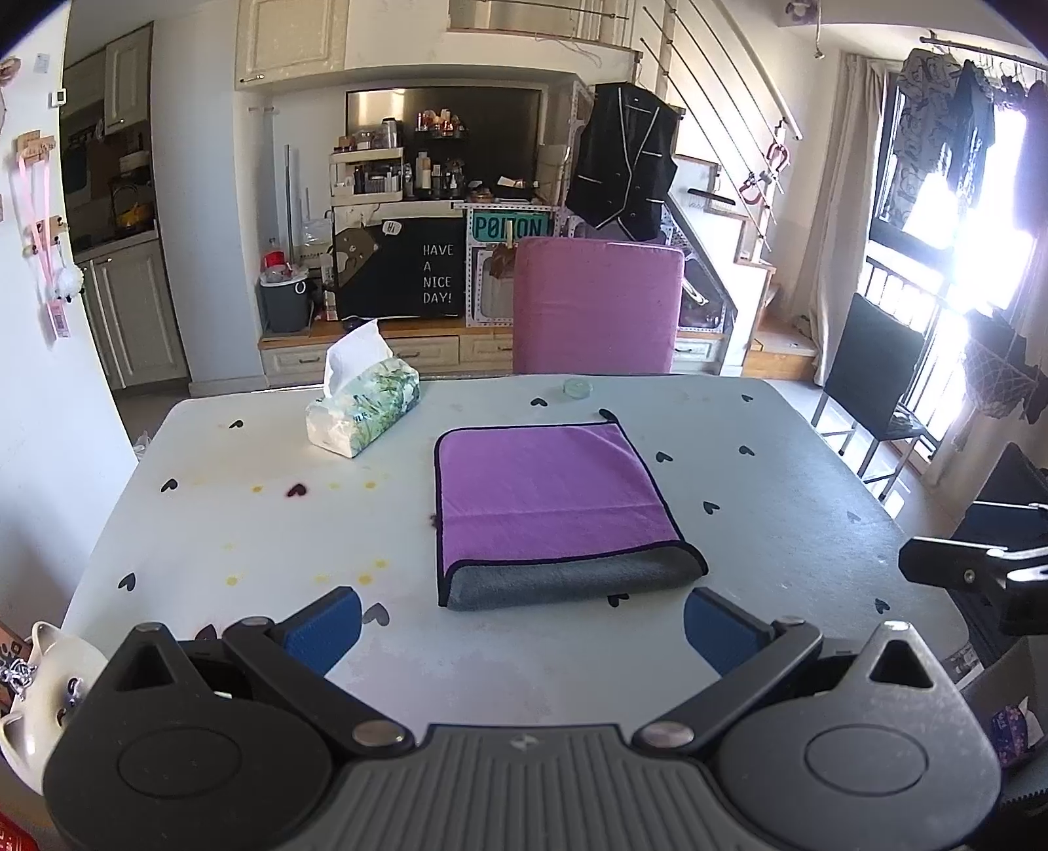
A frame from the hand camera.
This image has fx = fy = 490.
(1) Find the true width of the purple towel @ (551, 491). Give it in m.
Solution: Around 0.299 m, I'd say.
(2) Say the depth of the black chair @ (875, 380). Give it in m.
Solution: It's about 1.495 m away.
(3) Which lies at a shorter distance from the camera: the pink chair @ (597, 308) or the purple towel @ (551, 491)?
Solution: The purple towel is nearer the lens.
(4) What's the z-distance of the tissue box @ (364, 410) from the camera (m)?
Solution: Maybe 0.645 m.
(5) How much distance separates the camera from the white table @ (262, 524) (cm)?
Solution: 54.6 cm from the camera.
